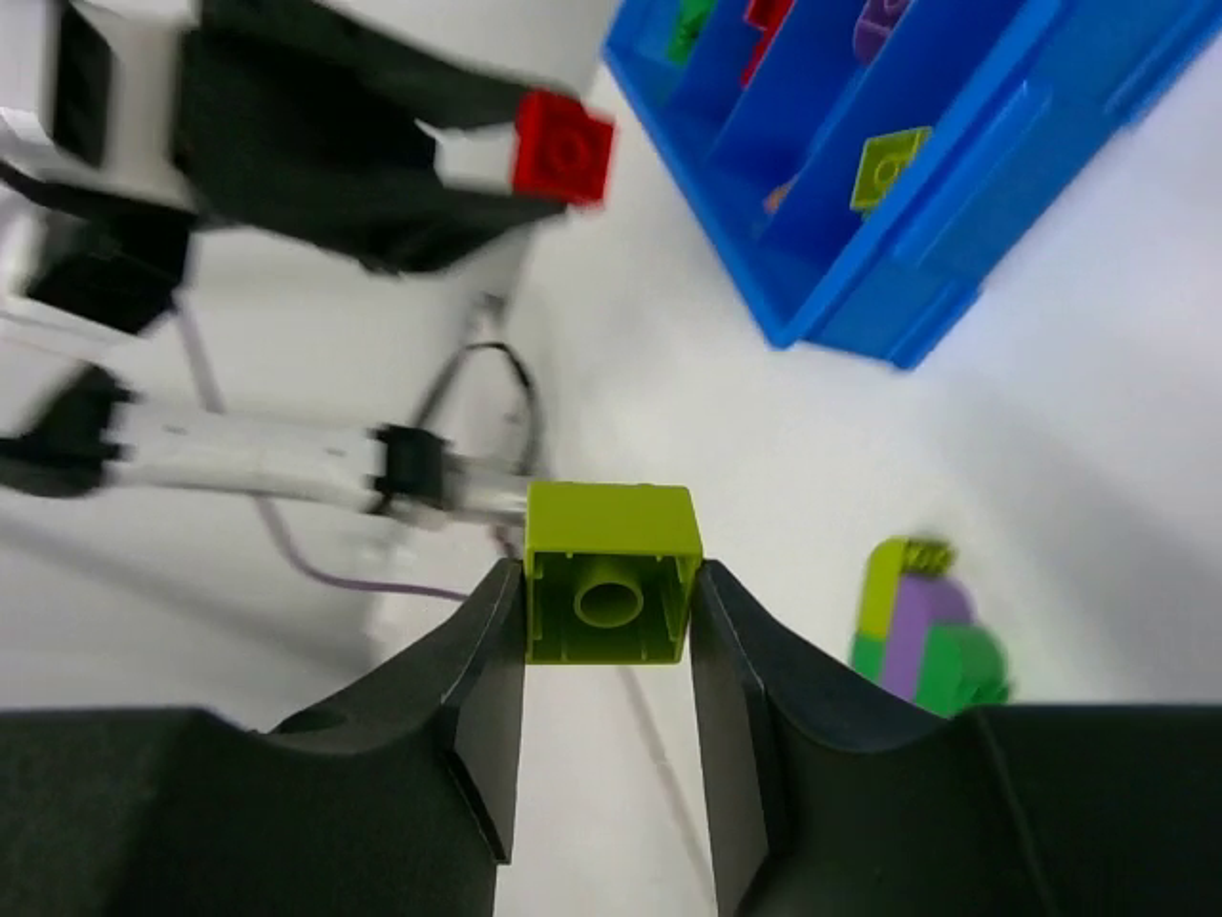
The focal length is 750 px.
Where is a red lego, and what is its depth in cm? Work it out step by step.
Location: (562, 163)
Endpoints: (553, 197), (570, 99)
Size in the image = sqrt((570 - 553)^2 + (197 - 99)^2) = 99 px
True size: about 3.4 cm
Depth = focal length * true size / size in the image = 750 * 3.4 / 99 = 25.8 cm
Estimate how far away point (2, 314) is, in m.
0.386
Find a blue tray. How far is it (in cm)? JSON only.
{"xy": [1020, 85], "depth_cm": 26.2}
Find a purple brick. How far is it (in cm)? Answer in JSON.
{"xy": [927, 602], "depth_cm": 31.9}
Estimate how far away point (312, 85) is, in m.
0.261
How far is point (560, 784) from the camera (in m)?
0.645
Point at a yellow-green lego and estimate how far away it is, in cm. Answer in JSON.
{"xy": [613, 549], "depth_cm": 13.4}
